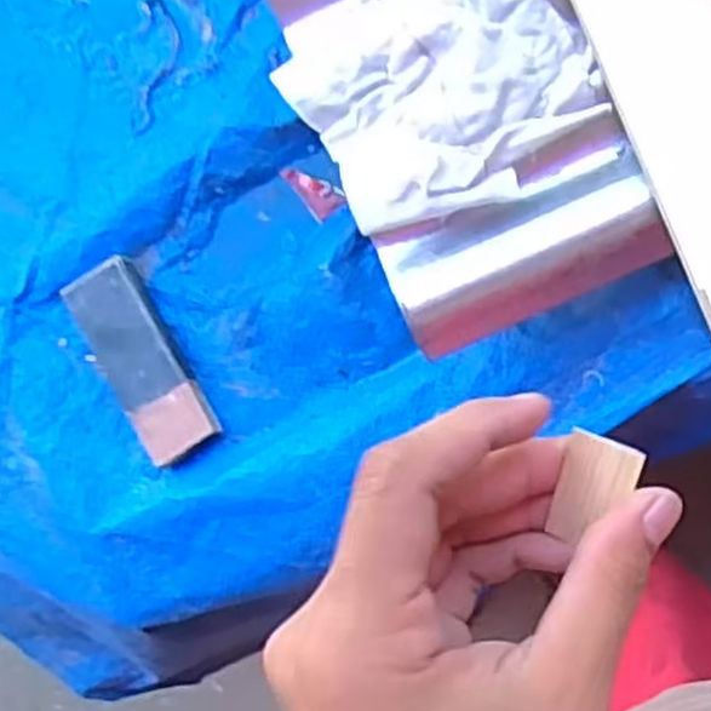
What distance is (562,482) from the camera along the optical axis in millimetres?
263

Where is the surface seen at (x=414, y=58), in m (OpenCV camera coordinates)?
(0.037, -0.173, 0.566)

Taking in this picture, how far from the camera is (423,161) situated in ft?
1.818

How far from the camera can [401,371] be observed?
686mm

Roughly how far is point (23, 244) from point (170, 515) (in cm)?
23.9

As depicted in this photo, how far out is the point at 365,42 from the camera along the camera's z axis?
0.572m

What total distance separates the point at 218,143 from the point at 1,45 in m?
0.214

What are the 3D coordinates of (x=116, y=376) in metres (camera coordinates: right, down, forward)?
(-0.170, 0.016, 0.737)

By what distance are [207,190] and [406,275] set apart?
0.217 m

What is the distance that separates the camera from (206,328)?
2.394 feet

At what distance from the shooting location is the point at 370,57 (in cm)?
57.0

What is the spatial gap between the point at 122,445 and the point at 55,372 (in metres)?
0.076

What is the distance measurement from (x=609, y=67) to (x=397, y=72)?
0.410 ft

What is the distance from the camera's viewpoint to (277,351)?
72.2cm

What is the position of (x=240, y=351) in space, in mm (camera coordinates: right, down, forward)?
(-81, -2, 726)

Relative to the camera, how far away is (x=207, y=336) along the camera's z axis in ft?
2.391

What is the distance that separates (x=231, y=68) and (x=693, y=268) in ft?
1.308

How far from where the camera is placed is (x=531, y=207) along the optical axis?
557 mm
